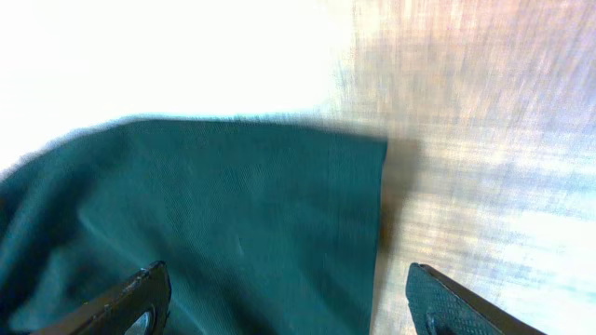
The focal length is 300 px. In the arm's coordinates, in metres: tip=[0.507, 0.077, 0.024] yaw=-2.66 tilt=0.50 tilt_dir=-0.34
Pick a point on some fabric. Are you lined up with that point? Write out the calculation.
Fabric: pixel (237, 200)
Going straight down, the gripper lands at: (322, 246)
Offset right in the image ~ -0.040 m
Offset up in the image ~ 0.015 m
Image right, in the arm's axes = (cos(yaw), sin(yaw)) = (cos(-2.66), sin(-2.66)) = (-0.886, -0.463)
Image up, in the arm's axes = (-sin(yaw), cos(yaw)) = (0.463, -0.886)
Move = offset right * image right + offset up * image up = -0.040 * (-0.886, -0.463) + 0.015 * (0.463, -0.886) = (0.042, 0.005) m
New position = tip + move = (0.507, 0.077) + (0.042, 0.005) = (0.549, 0.082) m
Length of the move = sqrt(0.042**2 + 0.005**2) = 0.042 m
Lined up (within 0.02 m)? 0.042 >= 0.02, so no
